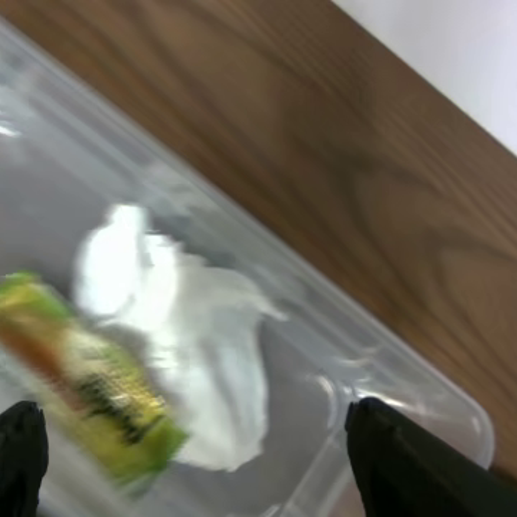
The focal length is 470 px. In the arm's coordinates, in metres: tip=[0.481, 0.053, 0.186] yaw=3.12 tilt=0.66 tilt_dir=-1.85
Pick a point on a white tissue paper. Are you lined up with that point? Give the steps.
White tissue paper: at (150, 289)
Where the gripper would land if it went straight down: (134, 376)
Offset right in the picture ≈ 0.008 m
Offset up in the picture ≈ 0.045 m
Picture right, in the arm's axes = (cos(yaw), sin(yaw)) = (cos(3.12), sin(3.12)) = (-1.000, 0.022)
Picture up, in the arm's axes = (-sin(yaw), cos(yaw)) = (-0.022, -1.000)
Move = offset right × picture right + offset up × picture up = 0.008 × (-1.000, 0.022) + 0.045 × (-0.022, -1.000) = (-0.009, -0.045) m
Goal = tip + move = (0.481, 0.053) + (-0.009, -0.045) = (0.472, 0.008) m
Length of the move = √((-0.009)² + (-0.045)²) = 0.046 m
Lined up (within 0.02 m)? 0.046 ≥ 0.02, so no
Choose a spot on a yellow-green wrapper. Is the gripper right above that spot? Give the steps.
Yellow-green wrapper: at (85, 381)
Where the gripper would land if it went straight down: (134, 376)
Offset right in the picture ≈ -0.024 m
Offset up in the picture ≈ -0.002 m
Picture right, in the arm's axes = (cos(yaw), sin(yaw)) = (cos(3.12), sin(3.12)) = (-1.000, 0.022)
Picture up, in the arm's axes = (-sin(yaw), cos(yaw)) = (-0.022, -1.000)
Move = offset right × picture right + offset up × picture up = -0.024 × (-1.000, 0.022) + (-0.002) × (-0.022, -1.000) = (0.024, 0.001) m
Goal = tip + move = (0.481, 0.053) + (0.024, 0.001) = (0.505, 0.054) m
Length of the move = √(0.024² + 0.001²) = 0.024 m
Lined up (within 0.02 m)? 0.024 ≥ 0.02, so no
